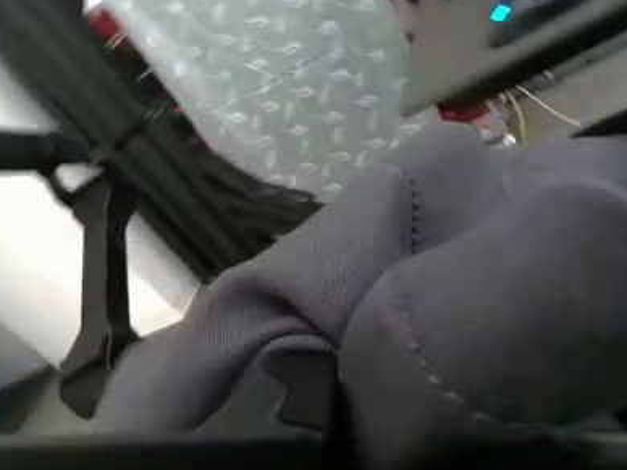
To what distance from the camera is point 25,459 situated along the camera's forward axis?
0.034m

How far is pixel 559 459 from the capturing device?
1.51 inches

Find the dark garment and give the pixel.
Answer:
(427, 346)

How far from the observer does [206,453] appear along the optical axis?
0.035m

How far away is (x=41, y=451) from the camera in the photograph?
0.111 ft
